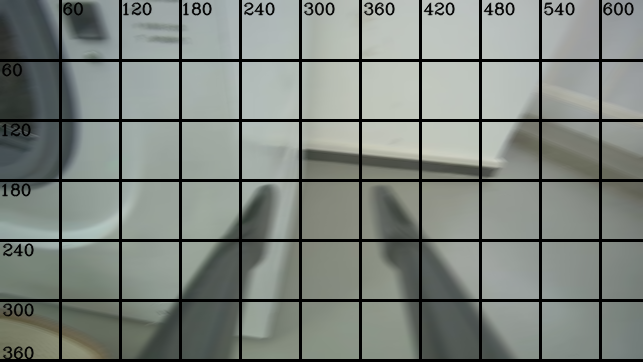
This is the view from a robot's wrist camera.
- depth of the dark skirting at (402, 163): 88.7 cm
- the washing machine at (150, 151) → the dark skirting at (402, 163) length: 81.8 cm
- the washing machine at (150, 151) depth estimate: 19.0 cm
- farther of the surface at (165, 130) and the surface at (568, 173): the surface at (568, 173)
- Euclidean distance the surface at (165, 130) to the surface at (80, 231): 23.2 cm
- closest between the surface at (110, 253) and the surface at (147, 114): the surface at (147, 114)
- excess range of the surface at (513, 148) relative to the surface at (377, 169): 19.1 cm
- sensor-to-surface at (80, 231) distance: 29.0 cm
